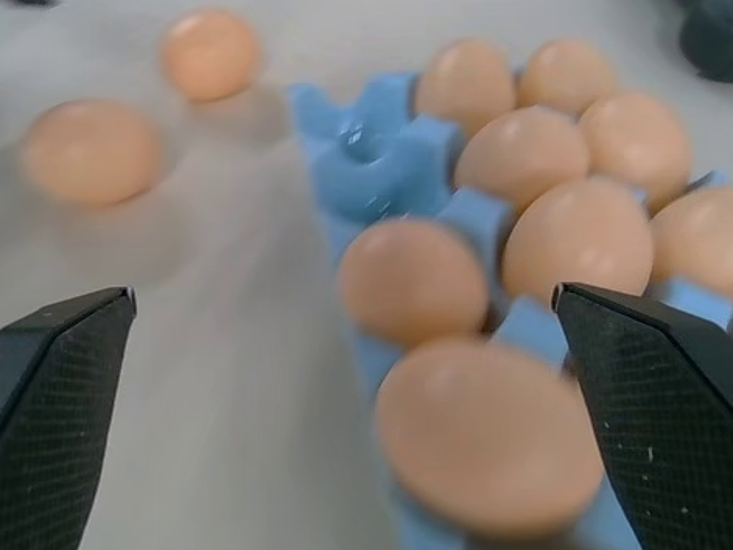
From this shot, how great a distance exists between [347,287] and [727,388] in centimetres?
10.9

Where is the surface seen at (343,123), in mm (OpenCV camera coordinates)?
(-10, -62, 250)

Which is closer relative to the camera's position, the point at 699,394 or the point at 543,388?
the point at 699,394

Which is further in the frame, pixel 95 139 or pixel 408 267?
pixel 95 139

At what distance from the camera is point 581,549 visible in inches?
5.11

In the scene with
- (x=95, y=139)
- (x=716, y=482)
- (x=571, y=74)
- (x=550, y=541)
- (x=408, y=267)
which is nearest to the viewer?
(x=716, y=482)

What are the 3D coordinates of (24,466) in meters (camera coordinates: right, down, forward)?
(-0.036, 0.020, 0.061)

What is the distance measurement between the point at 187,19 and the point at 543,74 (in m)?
0.155

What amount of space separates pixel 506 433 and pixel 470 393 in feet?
0.036

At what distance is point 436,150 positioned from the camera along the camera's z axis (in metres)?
0.216

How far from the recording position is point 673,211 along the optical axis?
0.195 meters

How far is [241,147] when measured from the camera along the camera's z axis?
26.9 cm

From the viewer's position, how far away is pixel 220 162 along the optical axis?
0.854ft

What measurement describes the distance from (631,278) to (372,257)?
0.236 feet

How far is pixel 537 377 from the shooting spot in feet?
0.455

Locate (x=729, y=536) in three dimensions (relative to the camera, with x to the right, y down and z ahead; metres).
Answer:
(0.037, 0.027, 0.066)

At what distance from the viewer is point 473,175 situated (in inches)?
8.07

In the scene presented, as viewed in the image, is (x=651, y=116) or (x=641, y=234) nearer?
(x=641, y=234)

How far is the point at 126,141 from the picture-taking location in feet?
0.711

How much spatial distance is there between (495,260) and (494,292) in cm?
1.1

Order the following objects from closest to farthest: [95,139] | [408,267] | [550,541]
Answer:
1. [550,541]
2. [408,267]
3. [95,139]

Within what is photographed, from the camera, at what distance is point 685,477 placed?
72 millimetres

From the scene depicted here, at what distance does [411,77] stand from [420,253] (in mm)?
111
